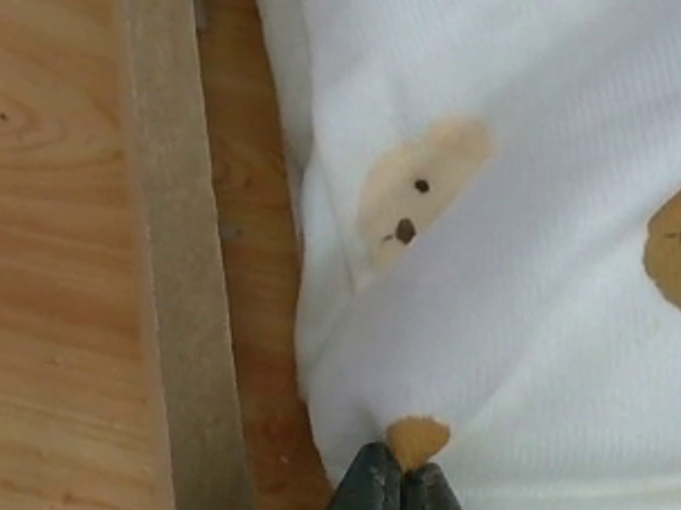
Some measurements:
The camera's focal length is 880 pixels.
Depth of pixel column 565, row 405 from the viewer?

141 millimeters

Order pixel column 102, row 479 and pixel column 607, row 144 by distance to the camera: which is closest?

Pixel column 607, row 144

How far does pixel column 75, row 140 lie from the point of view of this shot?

324 millimeters

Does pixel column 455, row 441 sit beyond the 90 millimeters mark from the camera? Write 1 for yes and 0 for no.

1

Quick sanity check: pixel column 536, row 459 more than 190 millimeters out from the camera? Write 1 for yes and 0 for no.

0

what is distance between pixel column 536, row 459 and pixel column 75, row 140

233 millimeters

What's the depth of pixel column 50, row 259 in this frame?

305 millimeters

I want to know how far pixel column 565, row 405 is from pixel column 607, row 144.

47 millimeters

